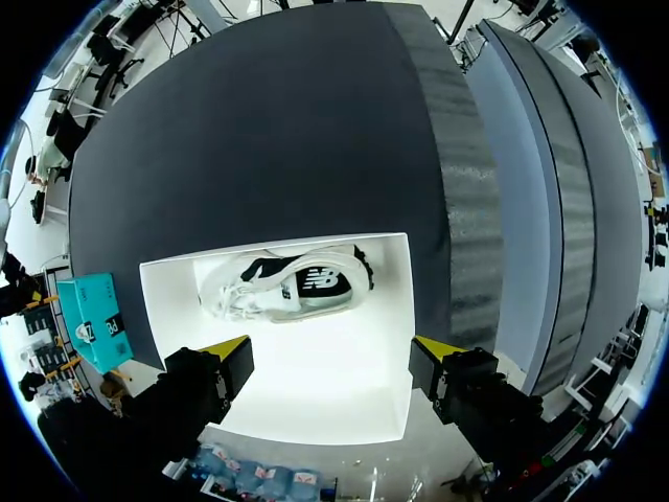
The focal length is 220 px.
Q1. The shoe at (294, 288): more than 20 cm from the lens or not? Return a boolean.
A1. true

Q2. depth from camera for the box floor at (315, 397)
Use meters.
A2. 0.370 m

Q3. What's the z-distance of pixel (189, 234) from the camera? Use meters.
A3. 0.379 m

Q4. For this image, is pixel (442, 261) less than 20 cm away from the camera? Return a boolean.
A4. false

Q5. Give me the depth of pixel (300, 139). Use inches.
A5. 13.5 in

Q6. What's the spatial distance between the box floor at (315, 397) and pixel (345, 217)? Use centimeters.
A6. 34.7 cm

